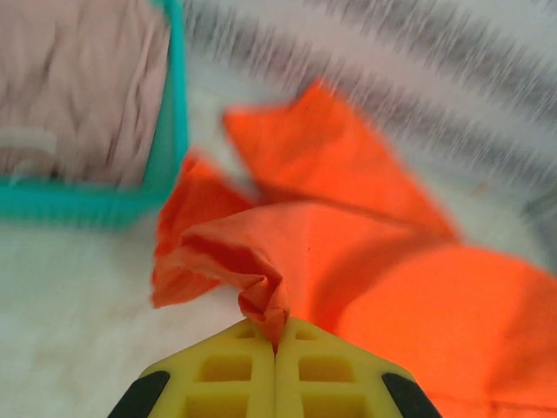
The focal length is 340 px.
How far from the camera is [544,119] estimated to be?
611mm

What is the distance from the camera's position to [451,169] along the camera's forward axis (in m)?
0.714

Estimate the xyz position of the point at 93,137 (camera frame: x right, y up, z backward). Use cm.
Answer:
(-18.5, 7.7, -35.1)

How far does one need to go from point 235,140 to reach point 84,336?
0.316m

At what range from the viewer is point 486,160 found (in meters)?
0.693

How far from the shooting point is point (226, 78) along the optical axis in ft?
1.811

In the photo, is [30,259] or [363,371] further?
[30,259]

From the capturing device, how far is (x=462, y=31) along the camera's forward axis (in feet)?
1.604

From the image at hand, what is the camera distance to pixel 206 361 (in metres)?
0.070

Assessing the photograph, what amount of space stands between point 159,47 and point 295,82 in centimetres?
24.0

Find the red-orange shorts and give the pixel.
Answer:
(260, 286)

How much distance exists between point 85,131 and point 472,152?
674 mm

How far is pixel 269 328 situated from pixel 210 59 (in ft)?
1.714

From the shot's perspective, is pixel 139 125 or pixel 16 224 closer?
pixel 16 224

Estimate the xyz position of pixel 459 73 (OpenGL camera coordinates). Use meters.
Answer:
(0.299, 0.220, -0.541)

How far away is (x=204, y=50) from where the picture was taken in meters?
0.515

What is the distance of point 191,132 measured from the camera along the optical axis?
0.476m

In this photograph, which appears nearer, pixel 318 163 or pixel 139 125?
pixel 139 125
